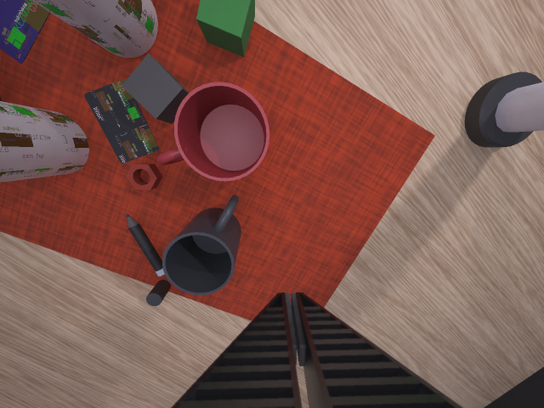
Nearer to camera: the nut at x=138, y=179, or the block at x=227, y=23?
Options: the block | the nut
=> the block
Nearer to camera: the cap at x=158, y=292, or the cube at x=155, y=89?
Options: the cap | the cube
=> the cube
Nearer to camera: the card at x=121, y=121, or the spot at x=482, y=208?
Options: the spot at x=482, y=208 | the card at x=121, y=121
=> the card at x=121, y=121
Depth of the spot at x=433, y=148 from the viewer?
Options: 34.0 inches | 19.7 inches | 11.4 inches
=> 11.4 inches
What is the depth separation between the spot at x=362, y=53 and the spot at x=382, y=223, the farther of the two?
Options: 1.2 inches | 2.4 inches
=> 2.4 inches
